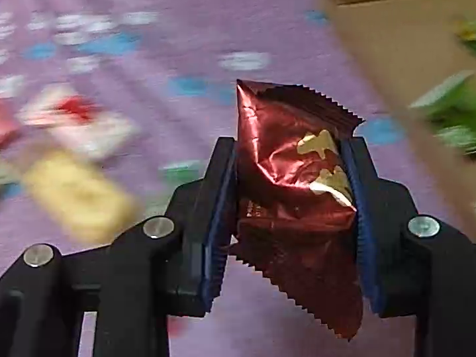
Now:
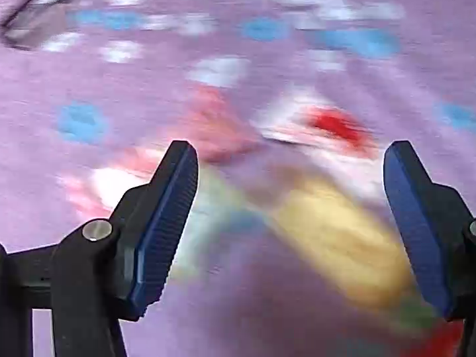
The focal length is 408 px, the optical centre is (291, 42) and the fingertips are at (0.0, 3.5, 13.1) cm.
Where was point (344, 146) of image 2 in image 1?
[78, 121]
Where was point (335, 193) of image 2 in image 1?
[70, 157]
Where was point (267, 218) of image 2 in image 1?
[22, 182]
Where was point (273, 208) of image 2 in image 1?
[27, 174]
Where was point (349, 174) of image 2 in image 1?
[82, 141]
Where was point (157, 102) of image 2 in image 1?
out of view
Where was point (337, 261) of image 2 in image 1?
[70, 208]
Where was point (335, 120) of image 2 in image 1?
[74, 103]
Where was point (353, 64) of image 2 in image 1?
[104, 63]
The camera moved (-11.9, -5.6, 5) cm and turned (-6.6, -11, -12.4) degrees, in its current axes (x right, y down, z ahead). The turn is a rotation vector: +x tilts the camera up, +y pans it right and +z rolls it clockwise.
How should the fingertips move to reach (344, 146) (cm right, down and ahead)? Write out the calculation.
Match in image 1: (78, 121)
Lens distortion: too large to triangulate
Estimated depth ~ 19.6 cm
Right of the camera = (x - centre x) * depth / focal length = (344 - 291) * 19.6 / 408 = 2.5 cm
Down from the camera = (y - centre y) * depth / focal length = (146 - 42) * 19.6 / 408 = 5.0 cm
From the fingertips = (right, down, depth) - fingertips = (2.5, 5.0, 19.6) - (0.0, 3.5, 13.1) = (2.5, 1.5, 6.5) cm
Between the fingers? no
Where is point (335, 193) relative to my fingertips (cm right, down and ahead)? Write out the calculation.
Match in image 1: (70, 157)
Lens distortion: too large to triangulate
Estimated depth ~ 18.8 cm
Right of the camera ~ 2.1 cm
Down from the camera ~ 7.3 cm
From the fingertips = (right, down, depth) - fingertips = (2.1, 7.3, 18.8) - (0.0, 3.5, 13.1) = (2.1, 3.8, 5.7) cm
Between the fingers? no
